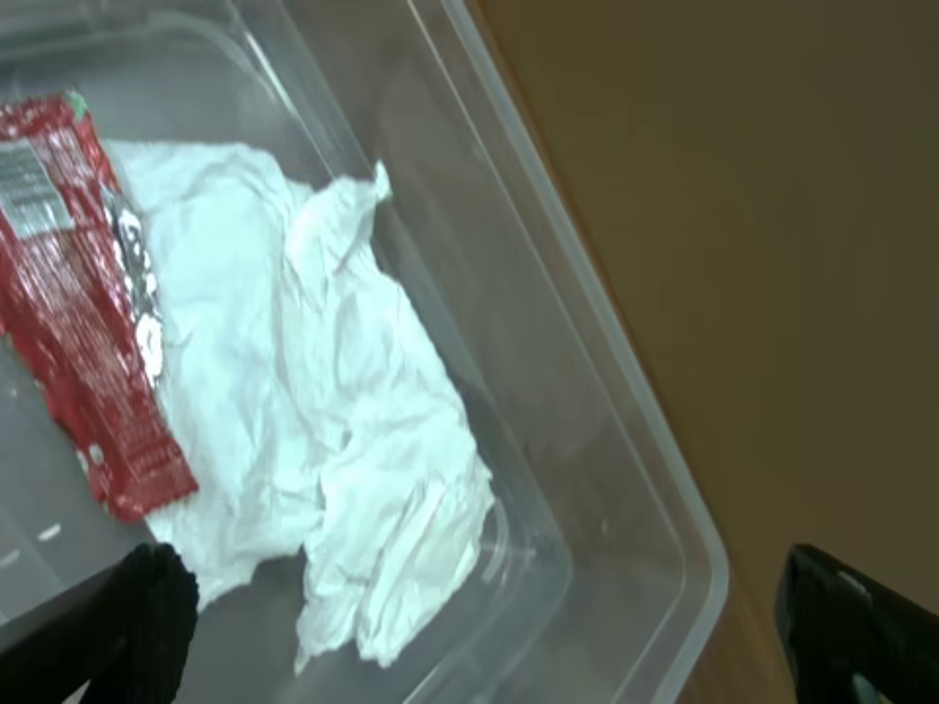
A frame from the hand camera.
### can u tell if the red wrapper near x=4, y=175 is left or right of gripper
left

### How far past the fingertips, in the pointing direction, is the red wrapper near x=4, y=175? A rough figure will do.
roughly 13 cm

